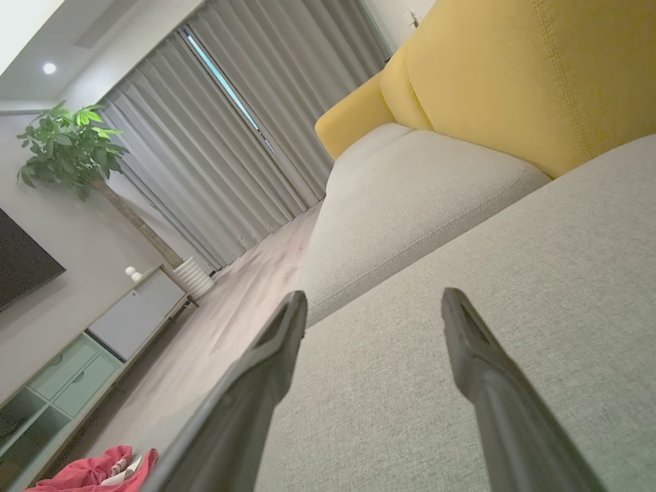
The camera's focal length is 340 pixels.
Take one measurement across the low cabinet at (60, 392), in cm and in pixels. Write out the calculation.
Actual size ≈ 35.0 cm
Endpoints: (39, 370), (85, 419)
Size in pixels = √((85 - 39)² + (419 - 370)²) = 67 px
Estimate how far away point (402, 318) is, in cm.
34.4
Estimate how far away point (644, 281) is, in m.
0.223
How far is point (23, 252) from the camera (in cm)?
217.0
